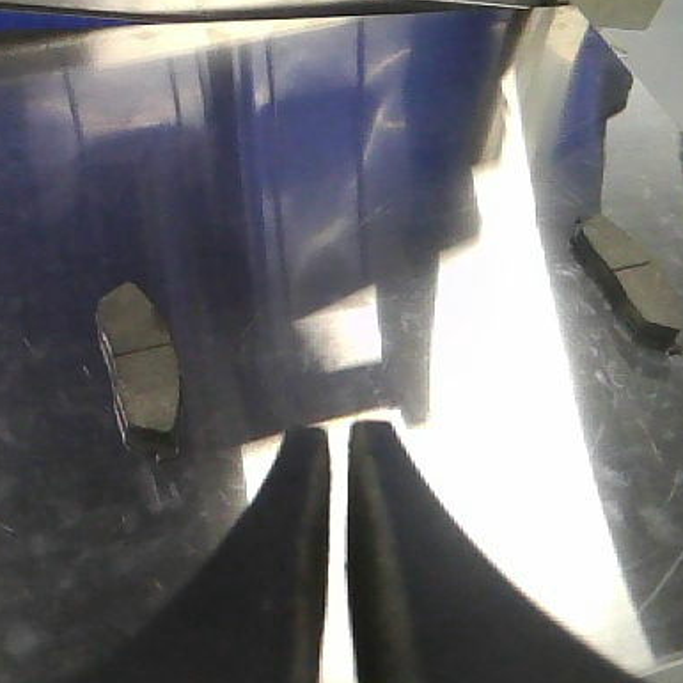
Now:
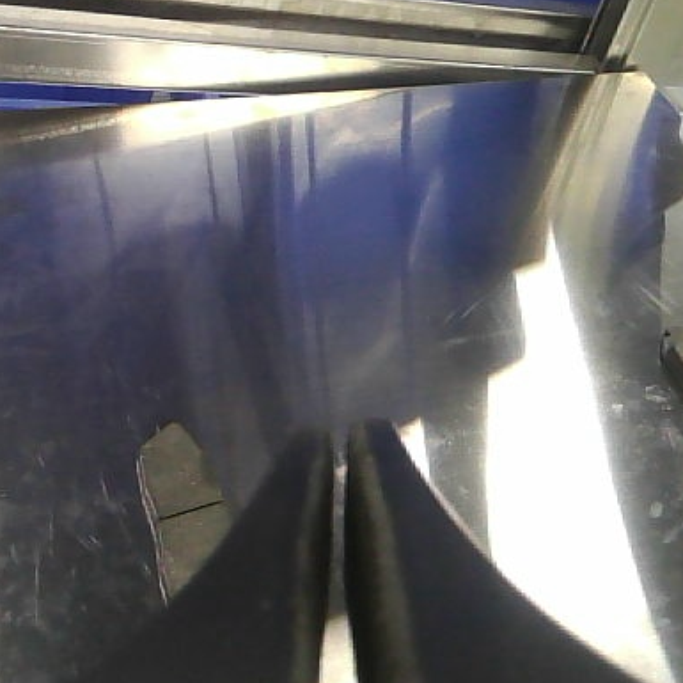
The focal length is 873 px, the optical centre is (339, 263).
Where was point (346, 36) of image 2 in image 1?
out of view
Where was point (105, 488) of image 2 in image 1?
[66, 334]
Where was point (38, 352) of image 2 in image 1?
[7, 228]
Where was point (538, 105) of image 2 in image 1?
[483, 34]
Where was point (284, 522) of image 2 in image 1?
on the gripper
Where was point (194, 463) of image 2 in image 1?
[146, 314]
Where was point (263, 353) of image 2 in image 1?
[212, 233]
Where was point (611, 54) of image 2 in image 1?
out of view
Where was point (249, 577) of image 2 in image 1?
on the gripper
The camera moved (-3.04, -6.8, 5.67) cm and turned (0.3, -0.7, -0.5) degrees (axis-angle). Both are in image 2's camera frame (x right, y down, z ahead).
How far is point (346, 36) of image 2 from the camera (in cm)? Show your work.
In image 1: out of view, so can't triangulate
Estimated depth ≈ 68.8 cm
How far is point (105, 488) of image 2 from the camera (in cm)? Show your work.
In image 1: (66, 334)
Lens distortion: small
Without the rotation = (66, 334) rotated by (-0.3, 0.7, 0.5) degrees = (77, 336)
Parallax in y = 336 - 488 = -152 px
Pixels from centre = 336 - 263 = 73 px
Depth = (focal length · move down - pixels from centre · move ahead) / parallax = (873 · (-6.8) - 73 · 5.67) / (-152) = (-5936.4 - 413.91) / (-152) = -6350.31 / (-152) = 41.8 cm
